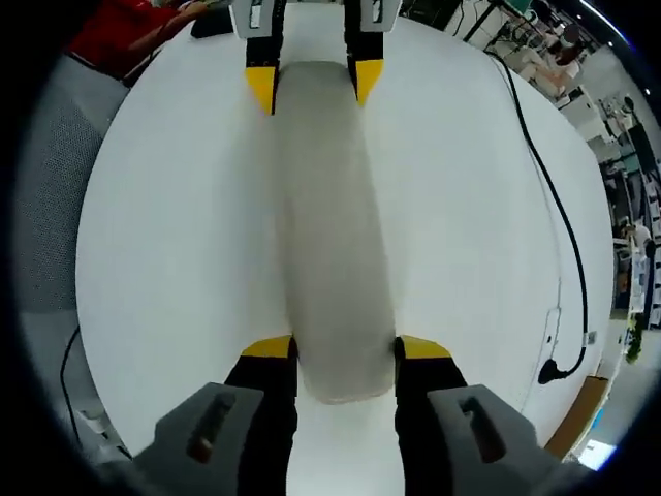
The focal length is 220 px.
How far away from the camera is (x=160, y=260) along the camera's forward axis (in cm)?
12.0

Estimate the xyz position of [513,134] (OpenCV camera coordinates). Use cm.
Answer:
(21.7, -13.6, 18.6)

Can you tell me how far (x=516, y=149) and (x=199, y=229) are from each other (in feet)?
1.089

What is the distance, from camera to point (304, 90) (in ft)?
0.371

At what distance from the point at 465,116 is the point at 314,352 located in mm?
247

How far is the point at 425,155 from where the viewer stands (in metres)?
0.157

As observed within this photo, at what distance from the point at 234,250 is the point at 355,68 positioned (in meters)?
0.148

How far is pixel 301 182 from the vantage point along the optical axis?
103mm

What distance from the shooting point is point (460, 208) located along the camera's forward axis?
0.511ft

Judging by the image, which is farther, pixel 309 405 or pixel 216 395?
pixel 309 405

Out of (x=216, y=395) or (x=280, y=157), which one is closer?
(x=216, y=395)

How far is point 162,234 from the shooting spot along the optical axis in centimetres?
12.2

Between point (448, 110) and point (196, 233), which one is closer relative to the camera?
point (196, 233)

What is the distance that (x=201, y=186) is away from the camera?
131mm

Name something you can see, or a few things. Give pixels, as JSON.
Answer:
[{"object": "cable", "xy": [559, 200]}]

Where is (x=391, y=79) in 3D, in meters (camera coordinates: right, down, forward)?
(0.049, -0.160, 0.166)

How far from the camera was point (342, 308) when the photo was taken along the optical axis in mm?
99

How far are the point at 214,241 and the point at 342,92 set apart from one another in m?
0.129
